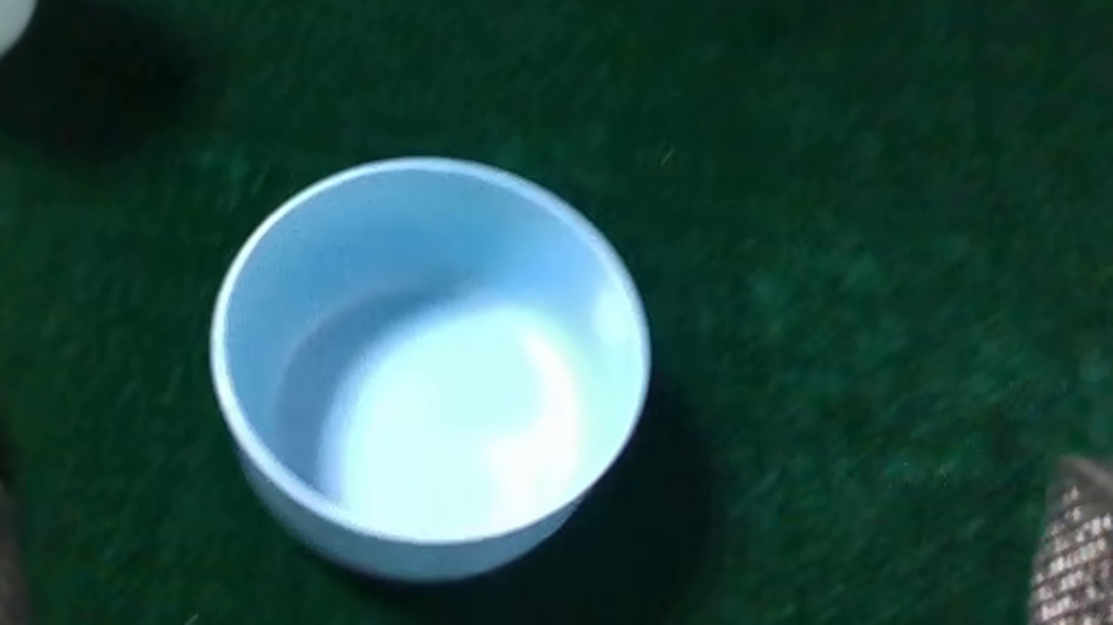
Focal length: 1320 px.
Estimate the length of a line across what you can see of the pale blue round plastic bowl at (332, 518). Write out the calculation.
Actual size: about 11.5 cm
Edge pixels: (275, 212), (575, 511)
Size in pixels = sqrt((575 - 275)^2 + (511 - 212)^2) = 424 px
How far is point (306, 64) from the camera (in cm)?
46.3
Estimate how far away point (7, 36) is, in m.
0.447
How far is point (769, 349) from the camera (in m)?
0.420
